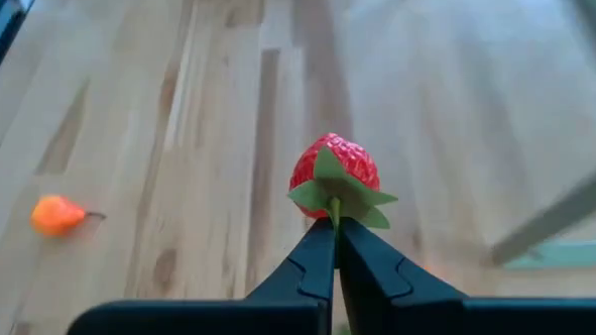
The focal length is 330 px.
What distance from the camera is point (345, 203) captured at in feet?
0.352

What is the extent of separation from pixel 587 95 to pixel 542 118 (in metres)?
0.047

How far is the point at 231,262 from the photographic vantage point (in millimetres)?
246

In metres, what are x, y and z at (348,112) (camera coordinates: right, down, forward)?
(0.046, -0.049, 0.293)

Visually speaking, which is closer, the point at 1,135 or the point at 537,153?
the point at 537,153

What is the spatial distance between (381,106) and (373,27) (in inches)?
3.97

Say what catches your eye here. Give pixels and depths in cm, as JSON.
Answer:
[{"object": "orange fruit", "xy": [56, 213], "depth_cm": 26.0}, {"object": "red toy strawberry", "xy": [334, 172], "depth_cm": 10.4}]

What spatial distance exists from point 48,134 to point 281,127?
9.29 inches

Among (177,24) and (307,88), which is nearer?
(307,88)

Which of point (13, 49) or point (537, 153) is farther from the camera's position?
point (13, 49)

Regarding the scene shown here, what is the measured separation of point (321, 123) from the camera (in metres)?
0.292

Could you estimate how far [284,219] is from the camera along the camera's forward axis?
0.838 feet

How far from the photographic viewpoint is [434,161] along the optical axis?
0.853 feet

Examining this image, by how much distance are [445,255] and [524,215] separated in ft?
0.222

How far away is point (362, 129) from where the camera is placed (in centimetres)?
28.3

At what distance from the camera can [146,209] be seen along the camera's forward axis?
27.6cm

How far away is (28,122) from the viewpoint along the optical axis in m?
0.341

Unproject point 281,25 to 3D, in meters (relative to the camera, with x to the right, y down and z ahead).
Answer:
(-0.017, -0.154, 0.357)
